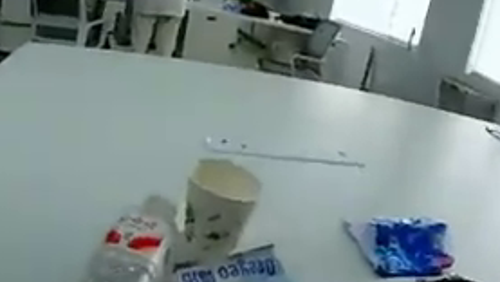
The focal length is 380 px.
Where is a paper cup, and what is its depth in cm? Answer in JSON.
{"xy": [222, 188], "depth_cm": 33.1}
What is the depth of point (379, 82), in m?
3.602
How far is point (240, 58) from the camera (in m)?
4.093
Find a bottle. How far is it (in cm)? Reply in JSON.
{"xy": [127, 266], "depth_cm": 25.7}
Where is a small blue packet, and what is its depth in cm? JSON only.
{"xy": [399, 244], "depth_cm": 41.7}
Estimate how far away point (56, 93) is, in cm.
66.7
